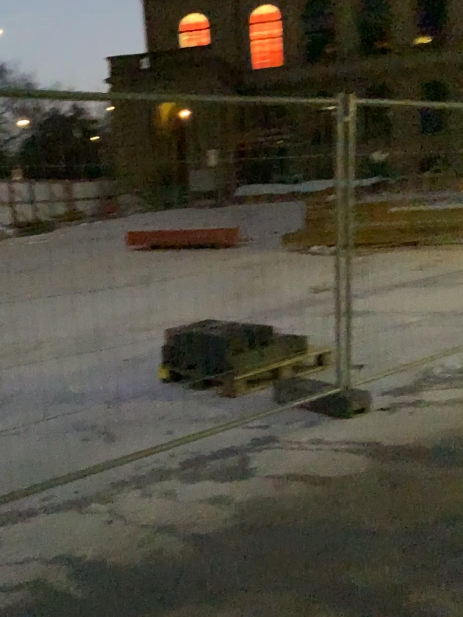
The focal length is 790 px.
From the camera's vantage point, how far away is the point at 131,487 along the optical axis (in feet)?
12.7

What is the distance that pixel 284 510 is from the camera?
3600mm

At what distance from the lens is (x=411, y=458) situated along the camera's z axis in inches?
166

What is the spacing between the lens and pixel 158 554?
3191mm

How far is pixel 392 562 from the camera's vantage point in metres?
3.09

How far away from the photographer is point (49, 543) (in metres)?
3.31

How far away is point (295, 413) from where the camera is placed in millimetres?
4740

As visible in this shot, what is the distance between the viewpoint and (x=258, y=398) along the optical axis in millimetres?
4559
